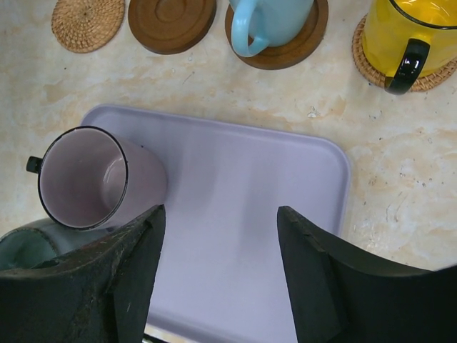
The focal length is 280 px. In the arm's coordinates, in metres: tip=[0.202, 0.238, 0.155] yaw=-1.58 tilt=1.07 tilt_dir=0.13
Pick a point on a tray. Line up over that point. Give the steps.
Tray: pixel (221, 287)
Spot straight below the gripper: (256, 218)
Offset right in the image ~ -0.036 m
Offset up in the image ~ -0.068 m
Image right, in the arm's axes = (cos(yaw), sin(yaw)) = (cos(-1.58), sin(-1.58)) = (-0.009, -1.000)
Image up, in the arm's axes = (-sin(yaw), cos(yaw)) = (1.000, -0.009)
Move = offset right * image right + offset up * image up = -0.036 * (-0.009, -1.000) + (-0.068) * (1.000, -0.009) = (-0.068, 0.037) m
Target = tip + move = (0.202, 0.238) + (-0.068, 0.037) = (0.134, 0.275) m
Length of the move = sqrt((-0.068)**2 + 0.037**2) = 0.077 m
Lined up before the move (within 0.02 m)? 0.077 >= 0.02, so no
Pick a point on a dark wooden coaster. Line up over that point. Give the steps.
Dark wooden coaster: pixel (167, 26)
Spot straight below the gripper: (256, 218)
Offset right in the image ~ -0.099 m
Offset up in the image ~ 0.221 m
Image right, in the arm's axes = (cos(yaw), sin(yaw)) = (cos(-1.58), sin(-1.58)) = (-0.009, -1.000)
Image up, in the arm's axes = (-sin(yaw), cos(yaw)) = (1.000, -0.009)
Move = offset right * image right + offset up * image up = -0.099 * (-0.009, -1.000) + 0.221 * (1.000, -0.009) = (0.222, 0.097) m
Target = tip + move = (0.202, 0.238) + (0.222, 0.097) = (0.424, 0.335) m
Length of the move = sqrt(0.222**2 + 0.097**2) = 0.242 m
Lined up before the move (within 0.02 m)? 0.242 >= 0.02, so no
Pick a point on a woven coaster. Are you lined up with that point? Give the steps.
Woven coaster: pixel (84, 25)
Spot straight below the gripper: (256, 218)
Offset right in the image ~ -0.217 m
Offset up in the image ~ 0.245 m
Image right, in the arm's axes = (cos(yaw), sin(yaw)) = (cos(-1.58), sin(-1.58)) = (-0.009, -1.000)
Image up, in the arm's axes = (-sin(yaw), cos(yaw)) = (1.000, -0.009)
Move = offset right * image right + offset up * image up = -0.217 * (-0.009, -1.000) + 0.245 * (1.000, -0.009) = (0.247, 0.215) m
Target = tip + move = (0.202, 0.238) + (0.247, 0.215) = (0.449, 0.453) m
Length of the move = sqrt(0.247**2 + 0.215**2) = 0.327 m
Lined up (within 0.02 m)? 0.327 >= 0.02, so no
